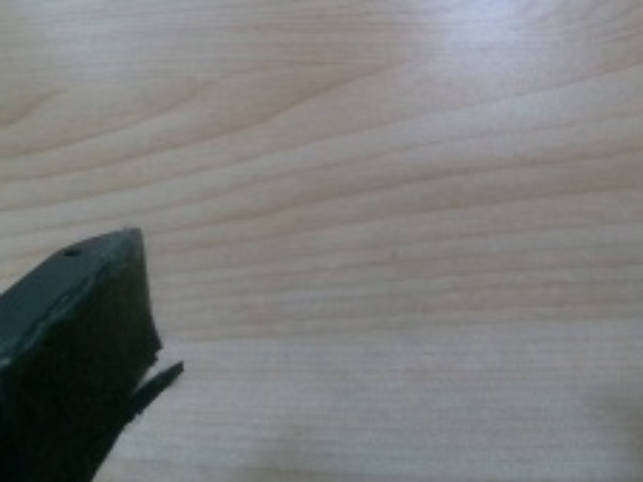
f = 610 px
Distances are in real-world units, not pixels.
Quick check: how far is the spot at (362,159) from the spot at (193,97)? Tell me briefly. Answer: It comes to 0.059 m.
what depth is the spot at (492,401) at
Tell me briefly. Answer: The spot at (492,401) sits about 0.115 m away.
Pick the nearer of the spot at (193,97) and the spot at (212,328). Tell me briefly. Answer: Looks like the spot at (212,328).
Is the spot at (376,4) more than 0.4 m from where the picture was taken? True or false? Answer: false
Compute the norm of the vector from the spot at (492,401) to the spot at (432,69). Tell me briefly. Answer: 0.096 m or so.
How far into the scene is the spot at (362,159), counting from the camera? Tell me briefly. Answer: Its depth is about 0.156 m.
